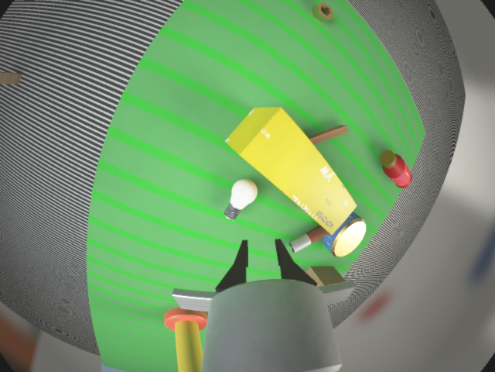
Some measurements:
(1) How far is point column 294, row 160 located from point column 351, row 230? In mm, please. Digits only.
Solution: 207
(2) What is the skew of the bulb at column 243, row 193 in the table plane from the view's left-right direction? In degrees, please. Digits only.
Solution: 58
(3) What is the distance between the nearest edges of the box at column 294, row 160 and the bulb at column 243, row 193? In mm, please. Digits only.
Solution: 15
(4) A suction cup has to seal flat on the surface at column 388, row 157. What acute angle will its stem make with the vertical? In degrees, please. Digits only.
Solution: 90
